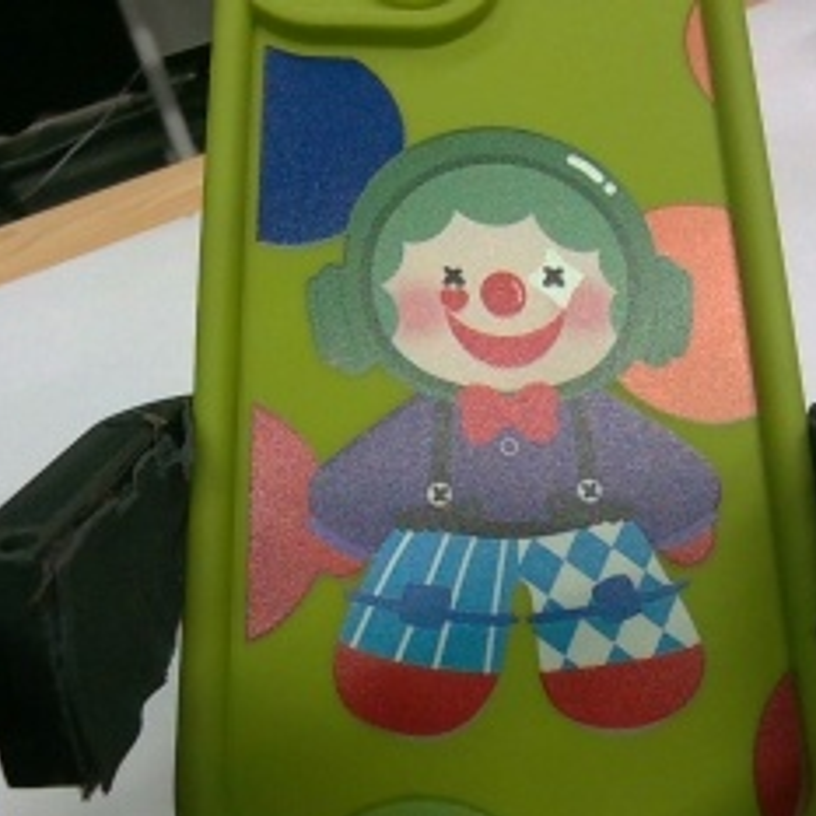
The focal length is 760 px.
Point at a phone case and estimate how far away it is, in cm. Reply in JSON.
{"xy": [506, 656], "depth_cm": 8.0}
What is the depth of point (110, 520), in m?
0.069
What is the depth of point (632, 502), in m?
0.084
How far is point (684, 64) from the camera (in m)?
0.096
